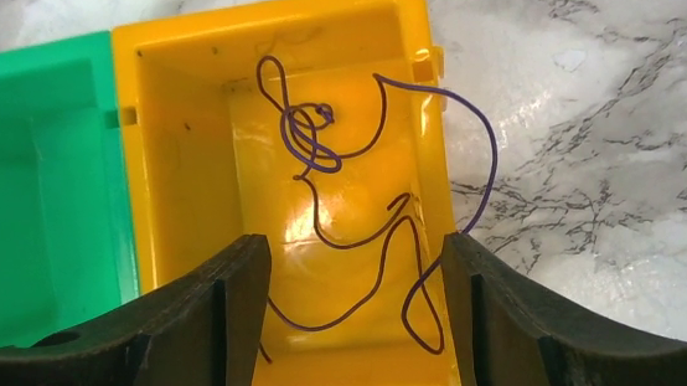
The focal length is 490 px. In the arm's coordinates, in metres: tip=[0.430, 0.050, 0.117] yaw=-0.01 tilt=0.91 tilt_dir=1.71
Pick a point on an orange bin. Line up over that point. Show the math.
Orange bin: at (212, 170)
Where the gripper would land: (398, 226)
Offset right in the image ≈ -0.084 m
Offset up in the image ≈ 0.028 m
Image right, in the arm's axes = (cos(yaw), sin(yaw)) = (cos(-0.01), sin(-0.01)) = (1.000, -0.010)
Image up, in the arm's axes = (-sin(yaw), cos(yaw)) = (0.010, 1.000)
Move = offset right * image right + offset up * image up = -0.084 * (1.000, -0.010) + 0.028 * (0.010, 1.000) = (-0.084, 0.029) m
Target = tip + move = (0.430, 0.050) + (-0.084, 0.029) = (0.346, 0.079) m
Length of the move = sqrt((-0.084)^2 + 0.029^2) = 0.089 m
Lined up before the move (within 0.02 m)? 0.089 >= 0.02, so no
